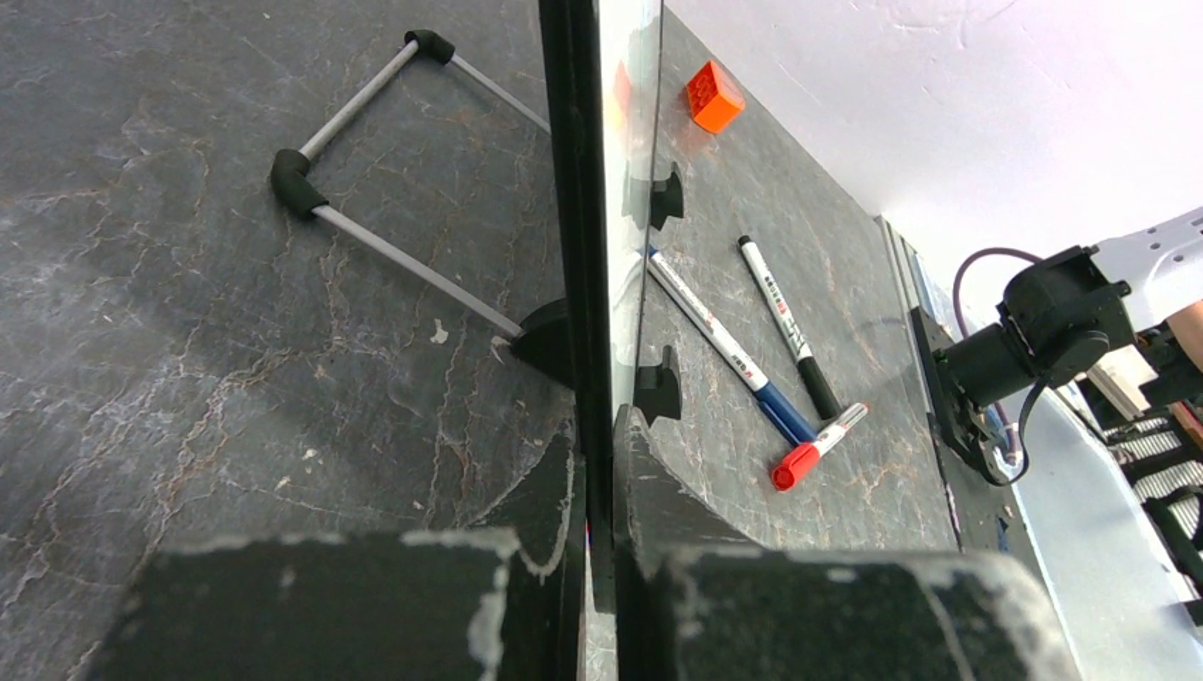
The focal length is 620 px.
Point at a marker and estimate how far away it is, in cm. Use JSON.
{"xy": [807, 368], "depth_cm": 38.6}
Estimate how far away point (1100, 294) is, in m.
0.47
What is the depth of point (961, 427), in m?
0.51
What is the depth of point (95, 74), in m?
0.18
